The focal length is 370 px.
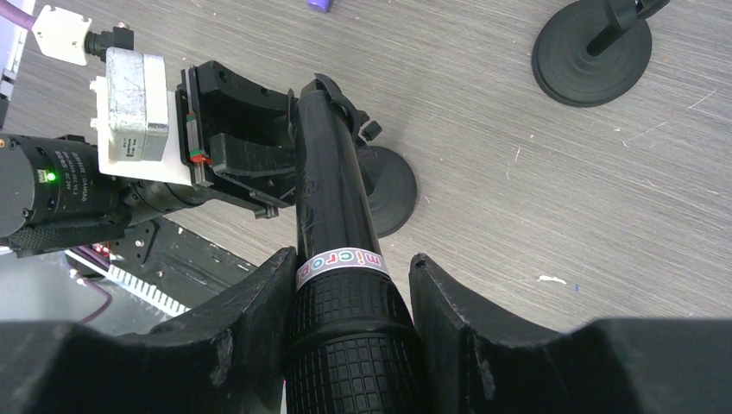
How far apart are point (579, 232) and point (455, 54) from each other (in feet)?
0.814

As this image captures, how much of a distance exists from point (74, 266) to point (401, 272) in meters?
0.503

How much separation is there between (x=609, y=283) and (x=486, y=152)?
0.665 ft

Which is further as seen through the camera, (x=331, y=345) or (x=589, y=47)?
(x=589, y=47)

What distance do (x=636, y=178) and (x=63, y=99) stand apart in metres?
0.775

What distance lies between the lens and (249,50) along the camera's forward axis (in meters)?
0.484

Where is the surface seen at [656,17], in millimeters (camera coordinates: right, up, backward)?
(308, 202, -385)

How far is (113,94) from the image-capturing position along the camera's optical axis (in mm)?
167

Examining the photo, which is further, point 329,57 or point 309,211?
point 329,57

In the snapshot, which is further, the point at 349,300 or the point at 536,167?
the point at 536,167

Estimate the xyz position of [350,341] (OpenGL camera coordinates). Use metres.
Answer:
(-0.003, -0.036, -0.104)

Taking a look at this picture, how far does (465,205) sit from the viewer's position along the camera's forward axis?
0.444m

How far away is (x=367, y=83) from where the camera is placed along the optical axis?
0.456 m

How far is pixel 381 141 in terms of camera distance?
0.458m

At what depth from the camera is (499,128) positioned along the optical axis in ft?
1.405

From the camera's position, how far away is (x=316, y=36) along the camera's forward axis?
464mm

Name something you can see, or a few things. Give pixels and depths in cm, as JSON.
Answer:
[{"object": "black microphone", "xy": [332, 181], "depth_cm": 16.4}]

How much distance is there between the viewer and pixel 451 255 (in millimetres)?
453
